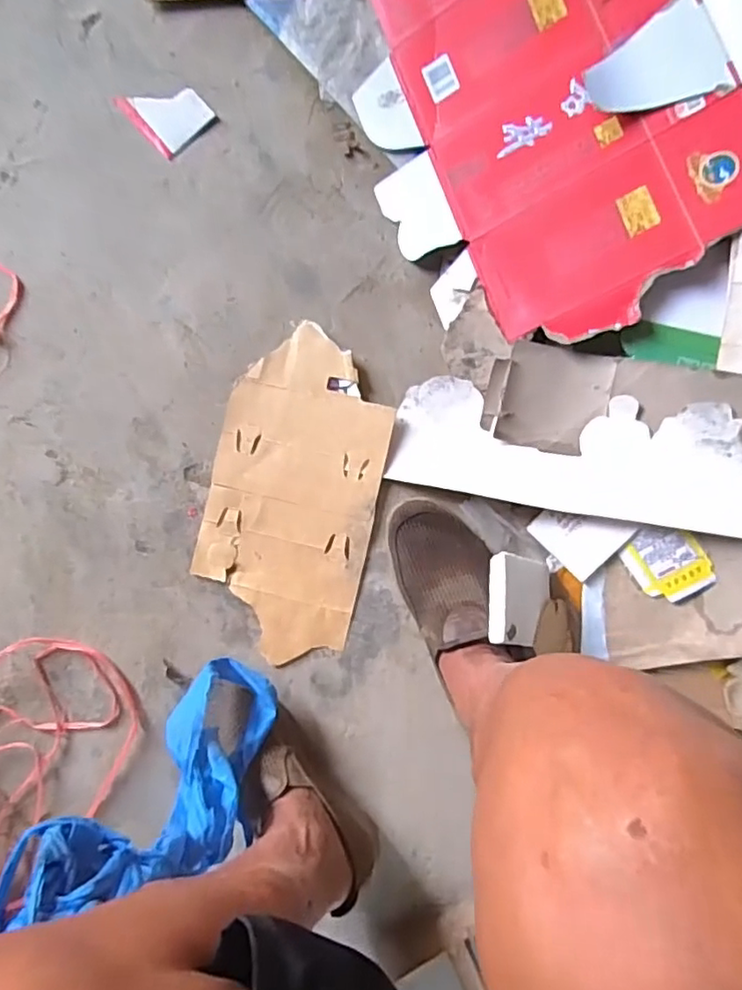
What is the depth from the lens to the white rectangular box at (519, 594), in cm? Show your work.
Opposite edges: (521, 555), (516, 646)
True size across the view ≈ 9.2 cm
Apparent size = √((521 - 516)² + (646 - 555)²) = 91 px
Focal length ≈ 600 px
Distance = focal length × true size / apparent size = 600 × 9.2 / 91 = 60.7 cm
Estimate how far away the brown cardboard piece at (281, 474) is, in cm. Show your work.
Opposite edges: (331, 338), (261, 652)
True size across the view ≈ 35.8 cm
Apparent size = √((331 - 261)² + (652 - 338)²) = 322 px
Distance = focal length × true size / apparent size = 600 × 35.8 / 322 = 66.7 cm
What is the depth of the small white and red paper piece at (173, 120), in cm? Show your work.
Opposite edges: (117, 98), (171, 159)
True size across the view ≈ 9.9 cm
Apparent size = √((171 - 117)² + (159 - 98)²) = 81 px
Distance = focal length × true size / apparent size = 600 × 9.9 / 81 = 73.3 cm
